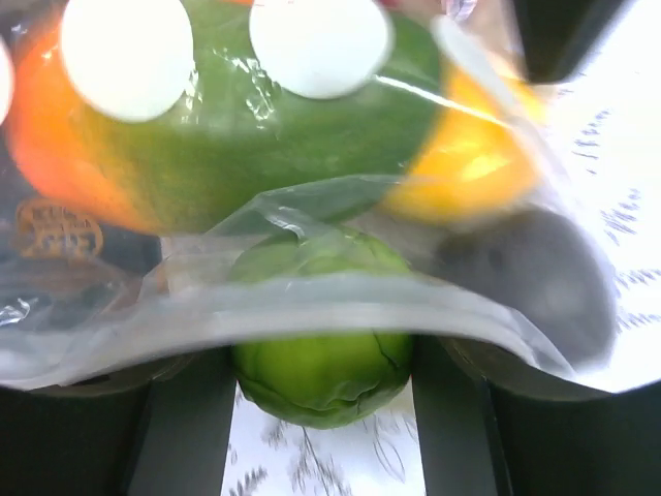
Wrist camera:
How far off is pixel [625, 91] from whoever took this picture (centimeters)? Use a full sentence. The depth of pixel [625, 91] is 18.9 cm.
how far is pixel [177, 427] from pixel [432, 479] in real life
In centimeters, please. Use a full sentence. Between pixel [432, 479] and pixel [177, 427], the distance is 7.5 cm.
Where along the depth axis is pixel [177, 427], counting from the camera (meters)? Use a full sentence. In this image, the depth of pixel [177, 427] is roughly 0.083 m.
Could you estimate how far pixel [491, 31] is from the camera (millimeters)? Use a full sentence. Pixel [491, 31] appears at a camera distance of 197 mm.
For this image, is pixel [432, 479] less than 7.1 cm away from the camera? Nope
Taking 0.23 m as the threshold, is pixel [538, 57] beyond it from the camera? Nope
